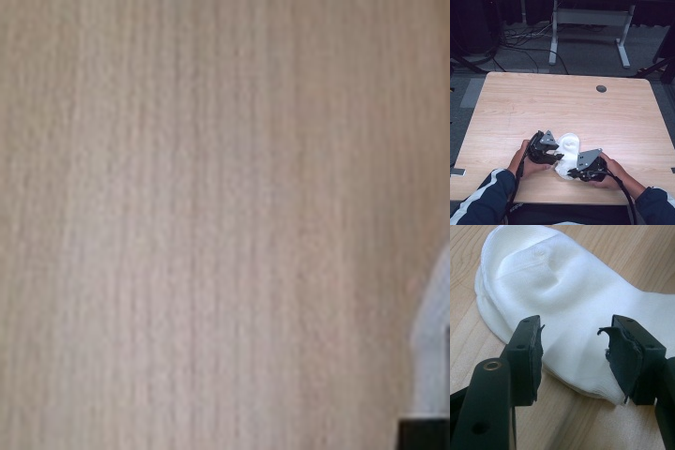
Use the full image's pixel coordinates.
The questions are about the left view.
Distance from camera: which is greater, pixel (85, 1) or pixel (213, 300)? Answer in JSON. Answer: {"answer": "pixel (85, 1)"}
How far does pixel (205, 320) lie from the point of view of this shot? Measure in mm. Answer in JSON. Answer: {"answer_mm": 135}
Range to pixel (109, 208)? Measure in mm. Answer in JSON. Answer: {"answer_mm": 148}
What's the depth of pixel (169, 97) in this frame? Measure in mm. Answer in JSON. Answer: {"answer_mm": 157}
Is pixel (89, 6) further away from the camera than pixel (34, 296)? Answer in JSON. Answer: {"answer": true}
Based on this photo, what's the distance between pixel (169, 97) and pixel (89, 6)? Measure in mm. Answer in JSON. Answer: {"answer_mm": 25}
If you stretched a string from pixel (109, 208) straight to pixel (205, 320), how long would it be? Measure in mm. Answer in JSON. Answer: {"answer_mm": 25}
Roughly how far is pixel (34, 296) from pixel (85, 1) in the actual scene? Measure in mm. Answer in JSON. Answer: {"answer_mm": 57}
